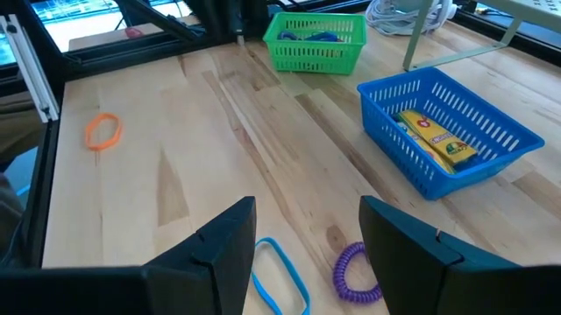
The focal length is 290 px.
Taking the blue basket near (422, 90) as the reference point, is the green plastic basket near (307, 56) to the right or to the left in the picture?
left

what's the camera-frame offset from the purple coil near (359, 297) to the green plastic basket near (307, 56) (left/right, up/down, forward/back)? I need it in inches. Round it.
1 inch to the left, 10 inches up and 9 inches forward

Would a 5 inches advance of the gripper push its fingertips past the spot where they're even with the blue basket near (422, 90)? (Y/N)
N

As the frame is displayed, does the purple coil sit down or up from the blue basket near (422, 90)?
down

